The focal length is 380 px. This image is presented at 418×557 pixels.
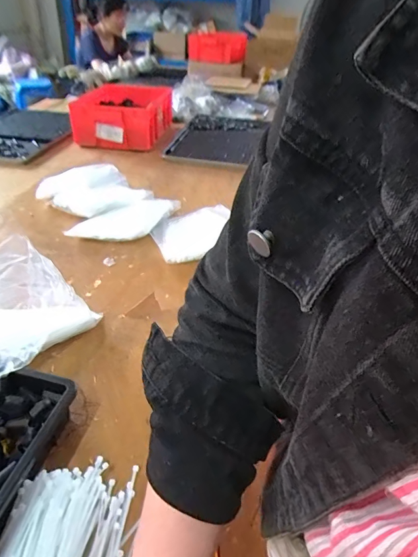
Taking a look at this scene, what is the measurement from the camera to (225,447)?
10.42 inches

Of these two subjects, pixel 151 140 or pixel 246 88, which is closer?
pixel 151 140

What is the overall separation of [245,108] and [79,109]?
872 mm

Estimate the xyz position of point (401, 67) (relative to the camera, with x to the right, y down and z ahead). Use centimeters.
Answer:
(7.3, -8.0, 14.8)

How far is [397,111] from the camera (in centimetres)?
15.0

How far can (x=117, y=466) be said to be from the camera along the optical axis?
47.1cm

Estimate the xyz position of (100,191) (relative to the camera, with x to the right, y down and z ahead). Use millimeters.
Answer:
(-287, -231, 1007)

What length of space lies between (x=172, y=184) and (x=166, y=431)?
1.01 metres

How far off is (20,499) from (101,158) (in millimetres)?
1165

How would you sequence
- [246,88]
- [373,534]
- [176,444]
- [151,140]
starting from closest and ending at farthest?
[373,534]
[176,444]
[151,140]
[246,88]

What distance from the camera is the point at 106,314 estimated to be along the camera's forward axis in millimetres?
686

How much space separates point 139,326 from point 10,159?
2.899 feet

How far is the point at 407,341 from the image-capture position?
0.14 m

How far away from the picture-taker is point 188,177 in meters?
1.22

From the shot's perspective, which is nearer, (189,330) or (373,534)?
(373,534)

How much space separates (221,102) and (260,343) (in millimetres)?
1978

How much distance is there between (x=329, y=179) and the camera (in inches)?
7.11

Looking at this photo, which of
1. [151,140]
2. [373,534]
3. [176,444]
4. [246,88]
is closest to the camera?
[373,534]

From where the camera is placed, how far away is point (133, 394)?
562 mm

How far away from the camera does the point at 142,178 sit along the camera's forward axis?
4.030ft

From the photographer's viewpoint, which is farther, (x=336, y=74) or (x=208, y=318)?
(x=208, y=318)

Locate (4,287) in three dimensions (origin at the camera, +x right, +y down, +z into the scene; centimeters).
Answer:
(-31.2, 1.3, 57.7)

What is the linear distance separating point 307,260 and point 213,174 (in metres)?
1.10
